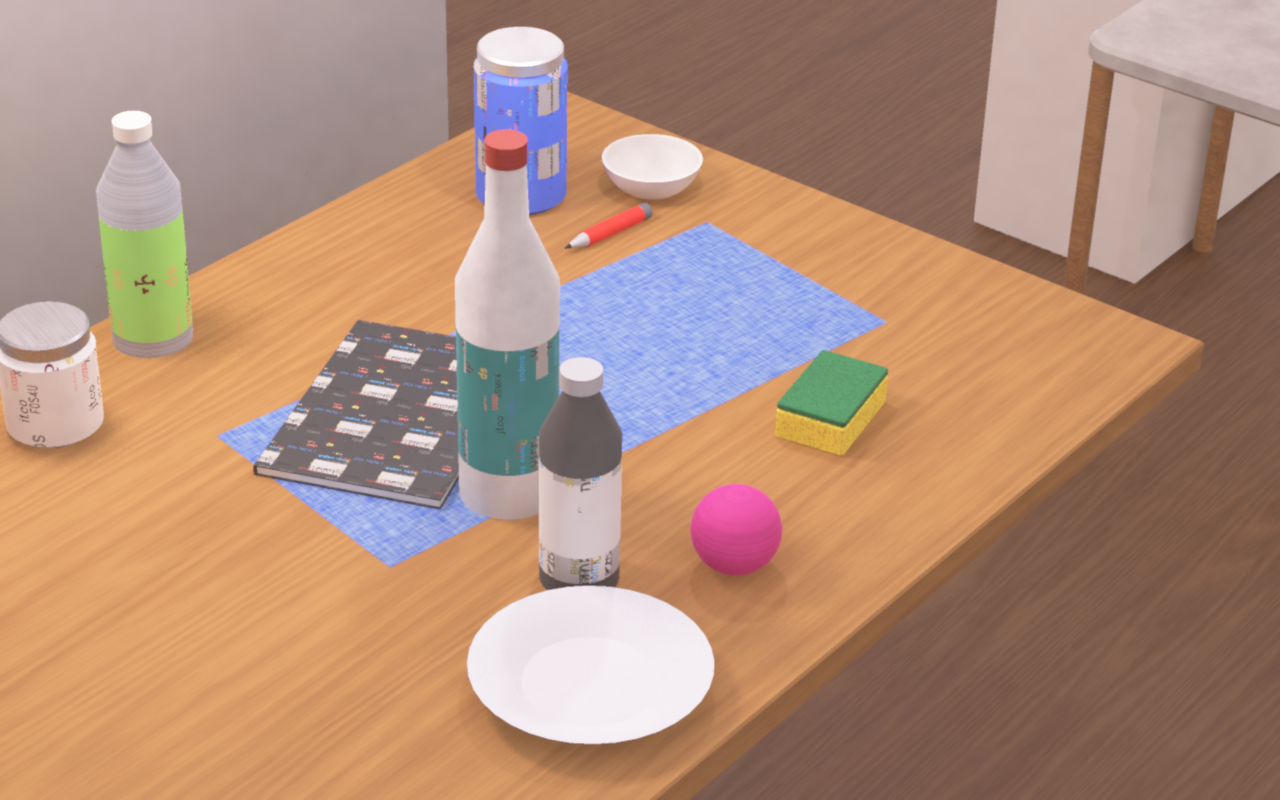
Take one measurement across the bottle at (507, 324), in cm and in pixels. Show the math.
Actual size ≈ 7.4 cm
Opposite edges: (456, 324), (559, 324)
Apparent size = 559 − 456 = 103 px
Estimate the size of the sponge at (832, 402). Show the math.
Actual size ≈ 7.1 cm
Opposite edges: (788, 389), (873, 414)
Apparent size = √((873 − 788)² + (414 − 389)²) = 89 px
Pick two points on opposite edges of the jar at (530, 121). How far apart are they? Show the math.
Actual size ≈ 8.0 cm
Opposite edges: (475, 121), (566, 121)
Apparent size = 566 − 475 = 91 px
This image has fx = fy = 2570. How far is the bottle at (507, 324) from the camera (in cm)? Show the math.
Distance = focal length × actual size / apparent size = 2570 × 7.4 / 103 = 184.6 cm
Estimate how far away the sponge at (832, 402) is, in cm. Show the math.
Distance = focal length × actual size / apparent size = 2570 × 7.1 / 89 = 205.0 cm
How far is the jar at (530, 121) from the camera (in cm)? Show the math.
Distance = focal length × actual size / apparent size = 2570 × 8.0 / 91 = 225.9 cm
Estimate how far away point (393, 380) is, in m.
2.069
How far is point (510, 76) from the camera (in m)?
2.237
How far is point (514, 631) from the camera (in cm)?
179.8
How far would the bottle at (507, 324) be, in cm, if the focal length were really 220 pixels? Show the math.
Distance = focal length × actual size / apparent size = 220 × 7.4 / 103 = 15.8 cm
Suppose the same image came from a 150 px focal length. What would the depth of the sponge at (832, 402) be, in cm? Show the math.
Distance = focal length × actual size / apparent size = 150 × 7.1 / 89 = 12.0 cm
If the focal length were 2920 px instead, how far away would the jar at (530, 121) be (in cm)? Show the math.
Distance = focal length × actual size / apparent size = 2920 × 8.0 / 91 = 256.7 cm
